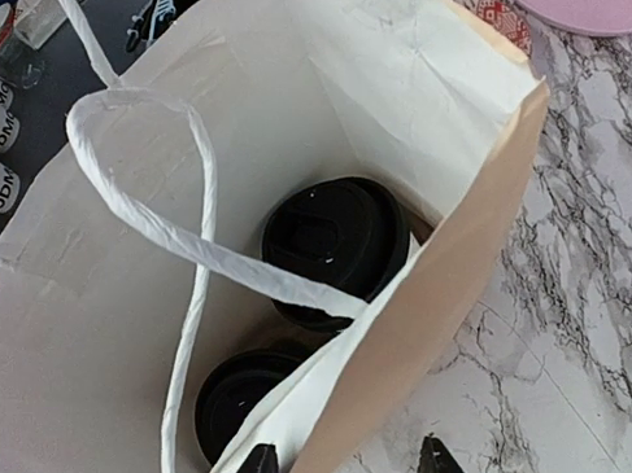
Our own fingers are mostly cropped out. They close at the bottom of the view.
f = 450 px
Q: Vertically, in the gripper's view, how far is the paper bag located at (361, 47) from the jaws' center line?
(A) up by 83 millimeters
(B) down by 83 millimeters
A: A
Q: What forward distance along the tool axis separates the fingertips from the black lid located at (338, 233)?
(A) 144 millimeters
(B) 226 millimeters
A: A
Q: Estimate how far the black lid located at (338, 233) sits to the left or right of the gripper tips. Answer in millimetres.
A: Left by 3 millimeters.
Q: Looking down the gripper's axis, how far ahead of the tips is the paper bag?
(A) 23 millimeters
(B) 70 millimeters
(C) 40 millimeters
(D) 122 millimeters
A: D
